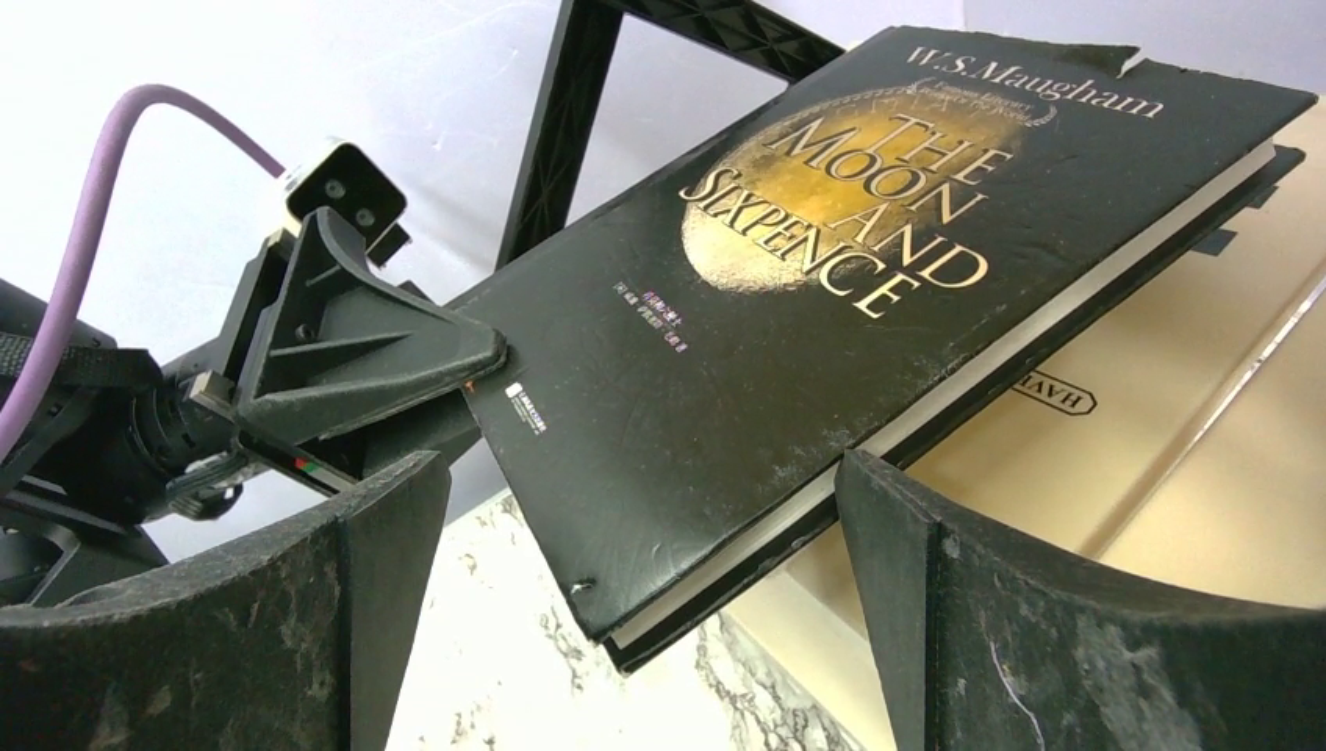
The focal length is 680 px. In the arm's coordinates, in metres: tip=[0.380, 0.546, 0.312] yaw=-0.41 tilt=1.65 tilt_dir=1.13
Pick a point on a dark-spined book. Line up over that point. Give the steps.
Dark-spined book: at (807, 296)
Where the gripper would land: (650, 485)
Gap right in the picture: about 0.044 m
Gap up in the picture: about 0.049 m
Picture right, in the arm's axes = (cos(yaw), sin(yaw)) = (cos(-0.41), sin(-0.41)) = (0.917, -0.399)
Picture up, in the arm's axes = (-sin(yaw), cos(yaw)) = (0.399, 0.917)
Move = gap right * picture right + gap up * picture up = 0.044 * (0.917, -0.399) + 0.049 * (0.399, 0.917) = (0.060, 0.027) m
Goal = tip + move = (0.380, 0.546) + (0.060, 0.027) = (0.440, 0.573) m
Length of the move = sqrt(0.060^2 + 0.027^2) = 0.066 m
Lined up to begin with (within 0.02 m)? 0.066 >= 0.02, so no
